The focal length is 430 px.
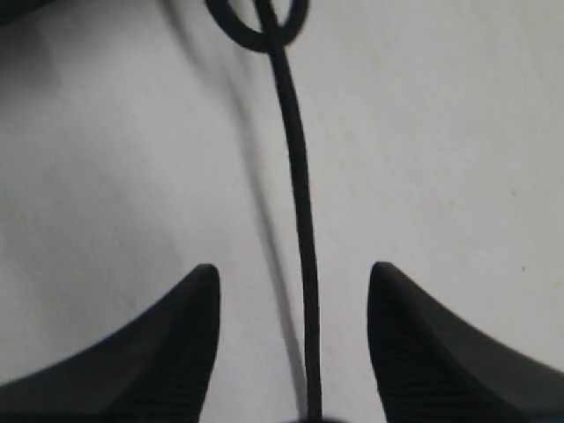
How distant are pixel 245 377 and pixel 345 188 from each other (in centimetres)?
10.8

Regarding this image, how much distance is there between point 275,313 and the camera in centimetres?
21.9

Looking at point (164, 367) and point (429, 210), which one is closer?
point (164, 367)

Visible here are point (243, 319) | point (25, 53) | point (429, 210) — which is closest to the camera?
point (25, 53)

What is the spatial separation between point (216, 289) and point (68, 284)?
104 mm

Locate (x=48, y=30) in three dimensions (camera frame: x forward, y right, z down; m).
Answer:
(0.184, -0.097, -0.068)

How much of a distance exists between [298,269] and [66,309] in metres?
0.107

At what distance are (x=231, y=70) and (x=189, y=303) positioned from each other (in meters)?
0.145

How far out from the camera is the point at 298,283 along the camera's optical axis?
22.3cm

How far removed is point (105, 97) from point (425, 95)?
0.169 m

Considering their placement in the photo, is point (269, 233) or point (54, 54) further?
point (269, 233)

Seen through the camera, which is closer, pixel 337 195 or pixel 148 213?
pixel 148 213

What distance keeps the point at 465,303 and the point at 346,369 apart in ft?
0.276

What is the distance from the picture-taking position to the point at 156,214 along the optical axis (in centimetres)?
19.8

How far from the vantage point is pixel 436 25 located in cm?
25.0

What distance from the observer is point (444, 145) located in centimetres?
25.3

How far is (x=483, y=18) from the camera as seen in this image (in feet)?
0.852

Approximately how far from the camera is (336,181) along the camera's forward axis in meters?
0.230

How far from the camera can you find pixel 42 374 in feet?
0.212

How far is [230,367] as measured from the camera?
0.692ft

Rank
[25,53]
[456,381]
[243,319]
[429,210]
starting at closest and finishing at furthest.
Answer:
[456,381] < [25,53] < [243,319] < [429,210]

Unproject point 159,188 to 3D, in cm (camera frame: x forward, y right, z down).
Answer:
(19.8, -5.6, -0.3)

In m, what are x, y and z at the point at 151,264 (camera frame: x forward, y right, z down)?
(0.197, -0.059, 0.032)
